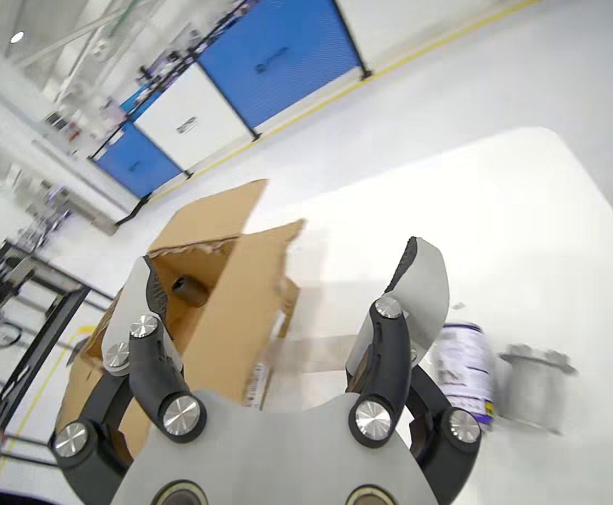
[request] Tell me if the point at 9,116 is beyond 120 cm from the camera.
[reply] Yes.
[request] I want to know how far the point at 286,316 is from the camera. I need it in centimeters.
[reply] The depth is 44.8 cm.
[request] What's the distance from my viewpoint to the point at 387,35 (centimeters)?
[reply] It's 225.3 cm away.
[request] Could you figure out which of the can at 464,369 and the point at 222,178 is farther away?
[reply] The point at 222,178, by depth.
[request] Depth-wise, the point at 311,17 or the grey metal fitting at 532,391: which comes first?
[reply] Looks like the grey metal fitting at 532,391.
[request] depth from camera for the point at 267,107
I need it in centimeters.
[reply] 290.6 cm or so.
